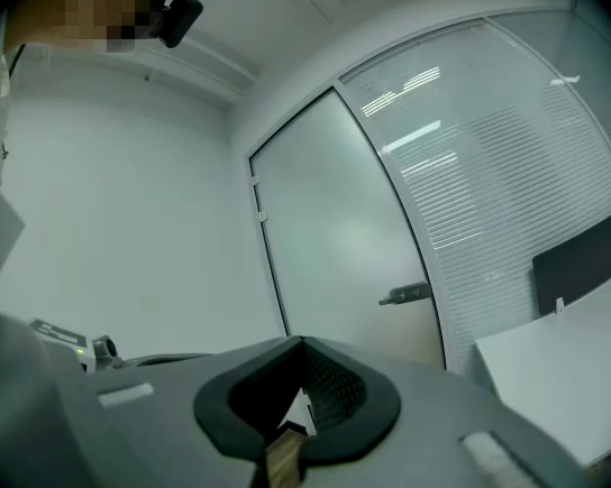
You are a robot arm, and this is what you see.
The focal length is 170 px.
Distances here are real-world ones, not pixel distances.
**Question:** What's the straight distance from pixel [298, 132] over to pixel [330, 106]?
**Answer:** 28.6 cm

**Question:** How far off is pixel [330, 106] from whoever took this picture?
**Answer:** 94.6 cm

**Question:** Next, the distance between pixel [397, 127] and pixel [328, 320].
**Answer:** 104.3 cm

**Question:** Pixel [226, 152] from pixel [284, 136], distance?
**Answer:** 82.0 cm

**Question:** What's farther from the viewpoint: pixel [226, 152] or pixel [328, 320]?
**Answer:** Pixel [226, 152]

**Question:** At what distance from the camera does pixel [397, 127] appear?
**Answer:** 69.0 cm

**Question:** Depth reading at pixel [284, 136]?
**Answer:** 116.7 cm

